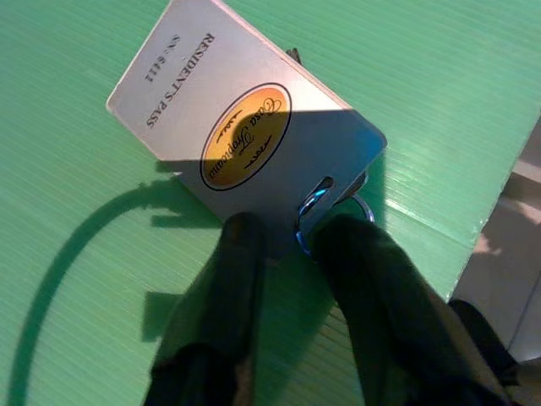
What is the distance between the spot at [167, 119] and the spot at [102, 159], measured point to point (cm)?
3.3

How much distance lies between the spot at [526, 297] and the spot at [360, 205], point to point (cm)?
61.5

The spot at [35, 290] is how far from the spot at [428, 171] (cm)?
14.6

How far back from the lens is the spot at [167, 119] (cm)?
11.3

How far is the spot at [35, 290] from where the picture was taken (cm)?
12.9

